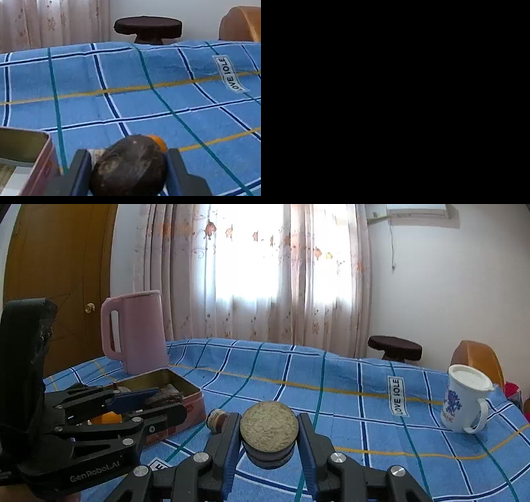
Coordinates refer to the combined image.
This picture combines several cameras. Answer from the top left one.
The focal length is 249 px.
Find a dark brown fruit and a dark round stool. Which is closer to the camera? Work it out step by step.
Dark brown fruit: at (128, 172), depth ≈ 10.0 cm
Dark round stool: at (147, 27), depth ≈ 201.7 cm
Depths: 10.0 < 201.7
Closer: dark brown fruit
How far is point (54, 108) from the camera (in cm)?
35.2
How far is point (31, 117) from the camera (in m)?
0.33
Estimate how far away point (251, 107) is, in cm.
35.3
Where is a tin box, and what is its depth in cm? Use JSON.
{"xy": [37, 140], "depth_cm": 22.3}
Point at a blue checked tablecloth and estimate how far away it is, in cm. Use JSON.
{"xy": [134, 95], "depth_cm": 38.5}
